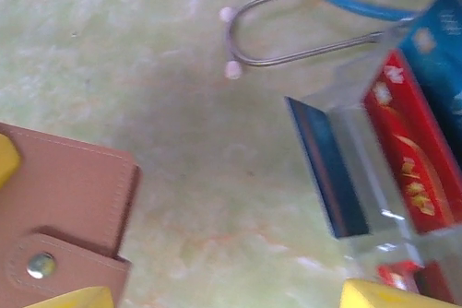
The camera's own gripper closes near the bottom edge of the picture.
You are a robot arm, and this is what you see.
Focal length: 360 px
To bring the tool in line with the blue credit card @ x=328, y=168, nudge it right.
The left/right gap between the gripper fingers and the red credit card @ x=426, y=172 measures 10 cm to the right.
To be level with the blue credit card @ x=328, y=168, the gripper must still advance 12 cm.
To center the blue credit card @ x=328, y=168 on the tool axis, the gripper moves 6 cm to the right and 2 cm down.
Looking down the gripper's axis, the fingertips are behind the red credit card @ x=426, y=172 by 8 cm.
